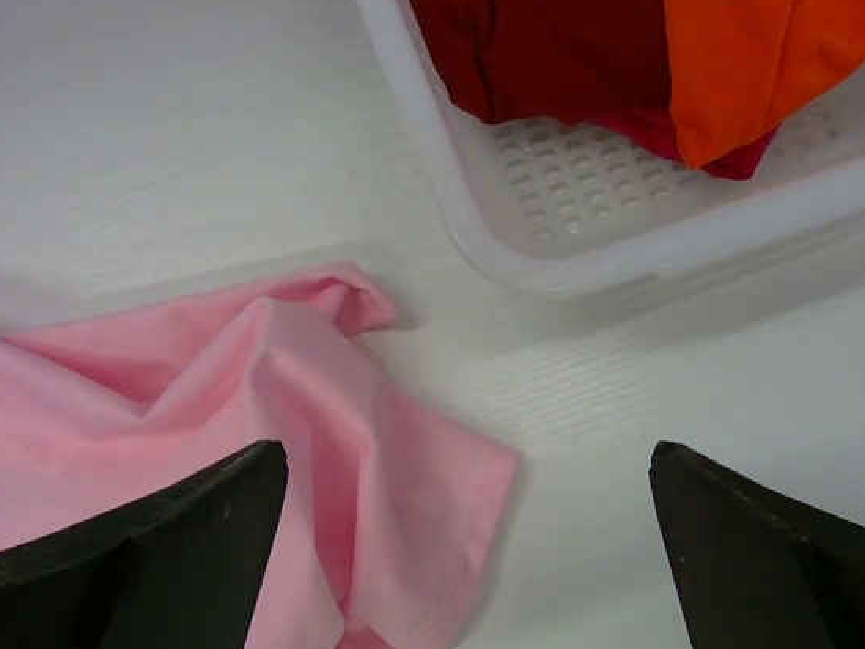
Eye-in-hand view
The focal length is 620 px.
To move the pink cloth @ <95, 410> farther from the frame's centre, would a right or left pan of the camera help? right
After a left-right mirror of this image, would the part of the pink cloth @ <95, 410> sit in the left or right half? right
